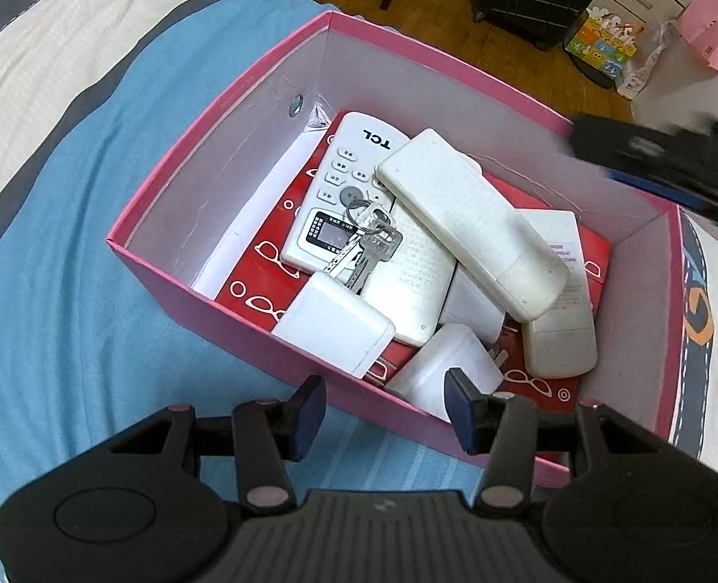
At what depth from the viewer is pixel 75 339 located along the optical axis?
0.221 m

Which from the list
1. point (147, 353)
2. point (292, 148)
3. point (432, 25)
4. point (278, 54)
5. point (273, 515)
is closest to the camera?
point (273, 515)

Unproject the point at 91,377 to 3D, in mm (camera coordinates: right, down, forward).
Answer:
(-175, 55, 216)

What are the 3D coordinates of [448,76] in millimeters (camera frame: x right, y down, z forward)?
(57, -141, 232)

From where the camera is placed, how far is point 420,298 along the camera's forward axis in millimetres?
246

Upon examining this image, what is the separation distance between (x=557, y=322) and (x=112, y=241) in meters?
0.262

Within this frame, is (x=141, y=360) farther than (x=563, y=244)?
No

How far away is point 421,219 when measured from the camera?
25.3 cm

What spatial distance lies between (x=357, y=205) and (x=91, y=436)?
0.757 ft

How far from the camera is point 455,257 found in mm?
255

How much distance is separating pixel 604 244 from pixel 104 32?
0.548 m

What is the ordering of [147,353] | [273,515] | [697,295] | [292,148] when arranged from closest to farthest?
[273,515], [147,353], [292,148], [697,295]

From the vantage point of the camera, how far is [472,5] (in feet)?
3.887

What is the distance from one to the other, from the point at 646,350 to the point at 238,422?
9.30 inches

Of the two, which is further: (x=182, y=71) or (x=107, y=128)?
(x=182, y=71)

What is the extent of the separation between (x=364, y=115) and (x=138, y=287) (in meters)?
0.200

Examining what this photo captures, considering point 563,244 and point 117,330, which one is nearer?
point 117,330

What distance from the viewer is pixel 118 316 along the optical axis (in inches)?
9.26

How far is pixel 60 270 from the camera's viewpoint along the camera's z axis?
0.231 metres

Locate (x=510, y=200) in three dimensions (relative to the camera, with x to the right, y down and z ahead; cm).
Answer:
(11.3, -6.8, 28.1)

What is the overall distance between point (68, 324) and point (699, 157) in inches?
13.10

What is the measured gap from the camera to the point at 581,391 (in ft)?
0.810

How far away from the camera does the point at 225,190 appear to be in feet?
0.789
